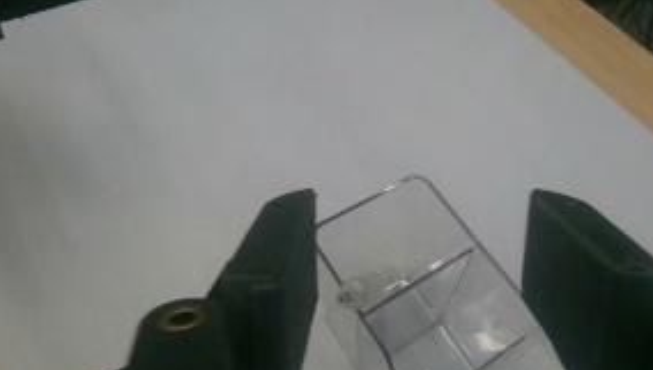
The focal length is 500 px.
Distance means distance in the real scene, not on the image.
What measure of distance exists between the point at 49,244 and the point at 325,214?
0.582 ft

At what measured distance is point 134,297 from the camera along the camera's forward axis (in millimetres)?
312

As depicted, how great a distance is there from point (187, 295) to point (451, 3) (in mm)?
349

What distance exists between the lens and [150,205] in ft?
1.14

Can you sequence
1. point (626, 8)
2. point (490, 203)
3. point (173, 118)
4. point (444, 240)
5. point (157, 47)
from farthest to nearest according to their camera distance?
1. point (626, 8)
2. point (157, 47)
3. point (173, 118)
4. point (490, 203)
5. point (444, 240)

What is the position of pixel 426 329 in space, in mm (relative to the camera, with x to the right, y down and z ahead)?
(60, 87, 293)

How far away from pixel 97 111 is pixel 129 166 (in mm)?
63

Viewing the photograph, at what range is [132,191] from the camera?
355mm

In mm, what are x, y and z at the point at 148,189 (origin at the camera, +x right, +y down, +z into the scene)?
(-122, 4, 356)

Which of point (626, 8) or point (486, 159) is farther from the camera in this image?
point (626, 8)

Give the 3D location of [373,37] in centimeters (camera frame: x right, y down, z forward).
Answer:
(4.2, -12.9, 44.1)

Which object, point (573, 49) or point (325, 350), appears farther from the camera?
point (573, 49)

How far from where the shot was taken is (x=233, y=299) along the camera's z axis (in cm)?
7.0

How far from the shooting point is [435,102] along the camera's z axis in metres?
0.40

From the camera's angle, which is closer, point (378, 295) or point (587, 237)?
point (587, 237)

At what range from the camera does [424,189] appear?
0.23m

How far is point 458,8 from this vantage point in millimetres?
462

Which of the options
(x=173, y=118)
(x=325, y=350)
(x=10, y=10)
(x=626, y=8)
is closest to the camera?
(x=325, y=350)

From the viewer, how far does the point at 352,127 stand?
1.257 feet

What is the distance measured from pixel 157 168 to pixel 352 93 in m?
0.16

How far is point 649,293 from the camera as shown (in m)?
0.06

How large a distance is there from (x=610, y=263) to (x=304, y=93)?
0.35 metres

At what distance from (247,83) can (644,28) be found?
63.00 inches
